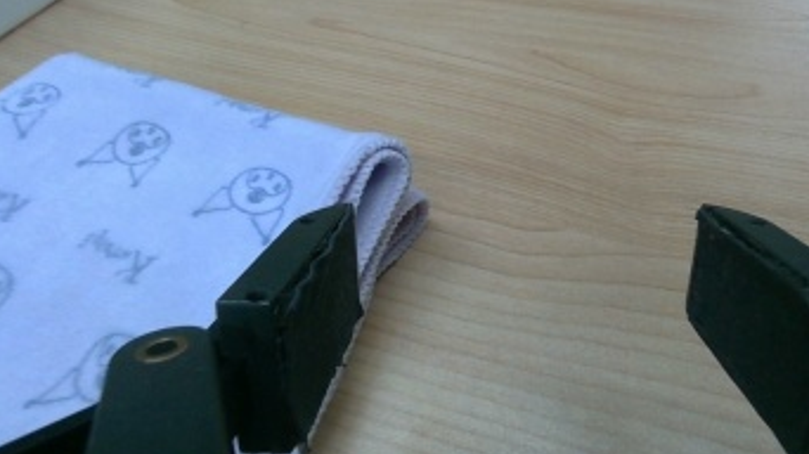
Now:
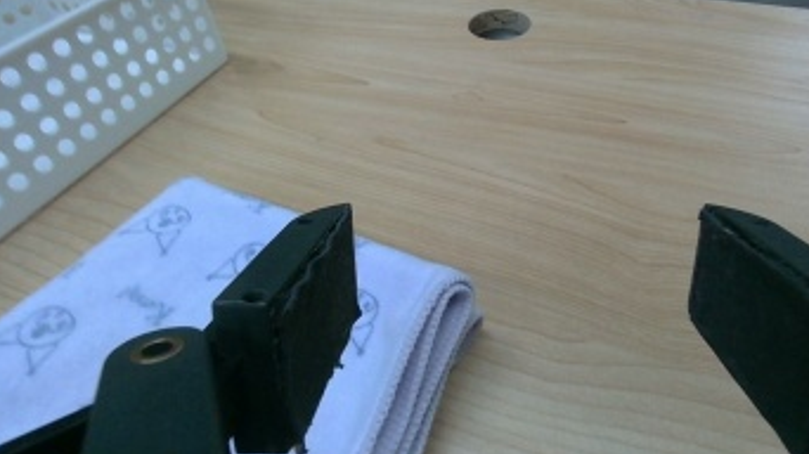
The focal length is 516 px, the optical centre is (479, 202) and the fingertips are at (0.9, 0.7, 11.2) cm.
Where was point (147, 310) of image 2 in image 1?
out of view
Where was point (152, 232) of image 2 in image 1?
[9, 113]
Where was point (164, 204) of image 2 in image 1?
[29, 83]
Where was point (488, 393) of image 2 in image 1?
[435, 293]
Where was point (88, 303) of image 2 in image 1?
out of view
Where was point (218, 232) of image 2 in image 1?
[95, 111]
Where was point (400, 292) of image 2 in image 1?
[318, 166]
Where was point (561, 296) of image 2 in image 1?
[527, 181]
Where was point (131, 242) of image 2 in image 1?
out of view
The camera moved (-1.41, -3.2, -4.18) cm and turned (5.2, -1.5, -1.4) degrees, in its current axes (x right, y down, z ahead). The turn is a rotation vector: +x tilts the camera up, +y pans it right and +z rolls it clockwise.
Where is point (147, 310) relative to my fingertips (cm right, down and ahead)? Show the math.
In image 1: out of view, so can't triangulate
Estimated depth: about 20.4 cm
Right of the camera = (x - centre x) * depth / focal length = (147 - 479) * 20.4 / 516 = -13.1 cm
Down from the camera = (y - centre y) * depth / focal length = (310 - 202) * 20.4 / 516 = 4.3 cm
Offset = (right, down, depth) - fingertips = (-13.1, 4.3, 20.4) - (0.9, 0.7, 11.2) = (-14.0, 3.6, 9.2) cm
Would closing now pinch that exact spot? no
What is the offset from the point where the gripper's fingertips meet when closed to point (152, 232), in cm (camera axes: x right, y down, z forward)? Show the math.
In image 1: (9, 113)
Lens distortion: small
Without the rotation = (9, 113) rotated by (-5.2, 1.5, 1.4) degrees = (40, 151)
Parallax in x = 40 - 152 = -112 px
Pixels from centre = 40 - 479 = -439 px
Depth = (focal length * move right - pixels from centre * move ahead) / parallax = (516 * (-1.41) - (-439) * (-4.18)) / (-112) = (-727.56 - 1835.02) / (-112) = -2562.58 / (-112) = 22.9 cm
Right of the camera = (x - centre x) * depth / focal length = (152 - 479) * 22.9 / 516 = -14.5 cm
Down from the camera = (y - centre y) * depth / focal length = (232 - 202) * 22.9 / 516 = 1.3 cm
Offset = (right, down, depth) - fingertips = (-14.5, 1.3, 22.9) - (0.9, 0.7, 11.2) = (-15.4, 0.6, 11.7) cm
Would closing now pinch that exact spot? no
